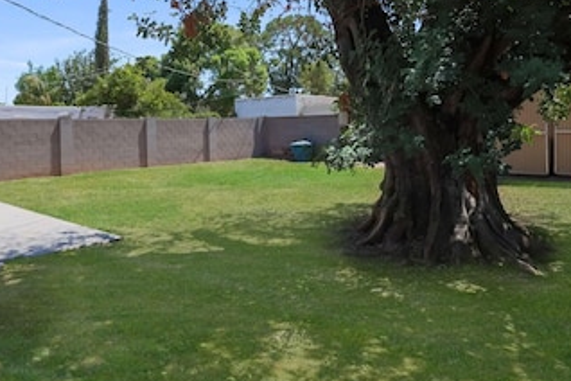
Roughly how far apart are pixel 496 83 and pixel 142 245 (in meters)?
4.60

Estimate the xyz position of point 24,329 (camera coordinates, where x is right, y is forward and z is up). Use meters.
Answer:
(-2.00, 4.12, -1.05)

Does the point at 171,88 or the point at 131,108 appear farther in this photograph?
the point at 171,88

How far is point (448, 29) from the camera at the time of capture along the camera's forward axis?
5.33 meters

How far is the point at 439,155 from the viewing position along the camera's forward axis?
253 inches

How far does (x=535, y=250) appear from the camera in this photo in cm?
683

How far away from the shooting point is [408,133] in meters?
5.45

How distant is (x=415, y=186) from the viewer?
6922 mm

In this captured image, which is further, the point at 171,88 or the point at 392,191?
the point at 171,88

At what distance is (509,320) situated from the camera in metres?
4.66

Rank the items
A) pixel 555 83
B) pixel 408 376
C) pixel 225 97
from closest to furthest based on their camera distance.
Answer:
pixel 408 376 < pixel 555 83 < pixel 225 97

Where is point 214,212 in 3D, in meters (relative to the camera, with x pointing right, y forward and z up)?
(-1.28, 9.68, -0.37)

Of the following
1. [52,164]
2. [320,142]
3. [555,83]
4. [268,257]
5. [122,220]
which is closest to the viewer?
[555,83]

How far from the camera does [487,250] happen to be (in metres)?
6.44

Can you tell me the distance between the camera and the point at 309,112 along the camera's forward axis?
81.0 feet

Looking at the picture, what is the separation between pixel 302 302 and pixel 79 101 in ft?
79.7

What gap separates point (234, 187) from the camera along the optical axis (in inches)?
511

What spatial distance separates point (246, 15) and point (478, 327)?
4.65 metres

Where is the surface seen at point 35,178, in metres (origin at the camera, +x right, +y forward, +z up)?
(-6.75, 14.18, 0.31)

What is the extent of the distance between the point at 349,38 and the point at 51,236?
4.73 m

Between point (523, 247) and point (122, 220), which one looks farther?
point (122, 220)

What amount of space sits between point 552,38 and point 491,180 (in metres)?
2.00

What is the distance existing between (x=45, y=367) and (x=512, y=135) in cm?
543
